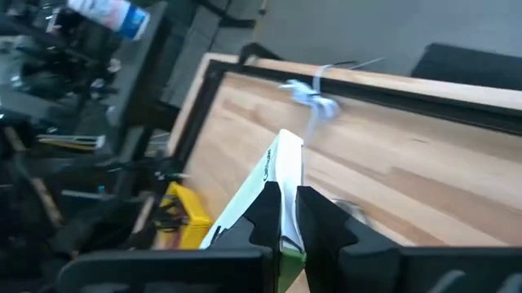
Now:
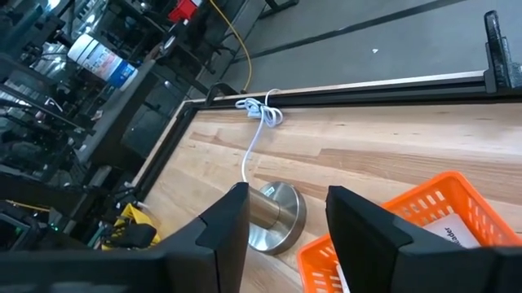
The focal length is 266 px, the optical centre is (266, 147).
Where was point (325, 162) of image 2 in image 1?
[398, 186]
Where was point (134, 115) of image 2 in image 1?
[155, 70]
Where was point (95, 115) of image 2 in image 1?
[111, 65]
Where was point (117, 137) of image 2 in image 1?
[142, 97]
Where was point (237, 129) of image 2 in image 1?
[280, 110]
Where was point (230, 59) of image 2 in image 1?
out of view
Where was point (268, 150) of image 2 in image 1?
[323, 150]
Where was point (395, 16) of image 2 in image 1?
out of view
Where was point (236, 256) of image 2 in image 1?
on the gripper
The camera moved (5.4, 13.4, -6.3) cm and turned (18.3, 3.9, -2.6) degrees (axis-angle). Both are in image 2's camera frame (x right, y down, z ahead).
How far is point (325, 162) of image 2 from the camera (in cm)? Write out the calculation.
Match in image 1: (398, 186)
Lens distortion: small
With the camera's turn undone = (398, 186) rotated by (-18.3, -3.9, 2.6) degrees = (385, 284)
Parallax in y = 284 - 162 = 122 px
Pixels from centre = 284 - 147 = 137 px
Depth = (focal length * move down - pixels from centre * move ahead) / parallax = (266 * 13.4 - 137 * (-6.3)) / 122 = (3564.4 - (-863.1)) / 122 = 4427.5 / 122 = 36.3 cm
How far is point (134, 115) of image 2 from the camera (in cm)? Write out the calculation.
Match in image 1: (155, 70)
Lens distortion: small
With the camera's turn undone = (155, 70) rotated by (-18.3, -3.9, 2.6) degrees = (140, 151)
Parallax in y = 151 - 115 = 36 px
Pixels from centre = 151 - 147 = 4 px
Depth = (focal length * move down - pixels from centre * move ahead) / parallax = (266 * 13.4 - 4 * (-6.3)) / 36 = (3564.4 - (-25.2)) / 36 = 3589.6 / 36 = 99.7 cm
